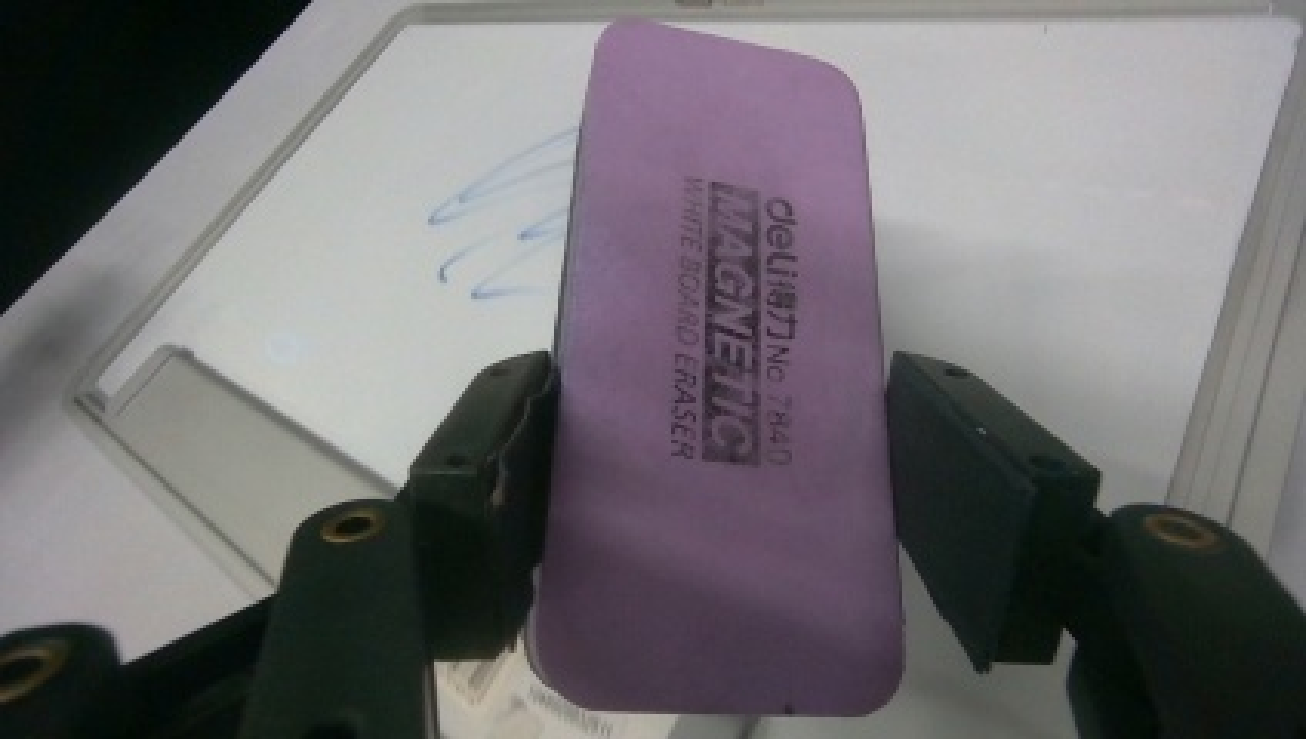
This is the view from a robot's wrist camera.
### From the camera's view, to catch the blue scribble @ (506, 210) before it topples sideways into the purple eraser, put the support on its right or left side?
right

### The purple eraser is not as close as the blue scribble to which side edge of the photo, right or left?
left

### If a photographer sorted just the blue scribble and the purple eraser into near and far layers, would the purple eraser go in the foreground or the background?
the foreground

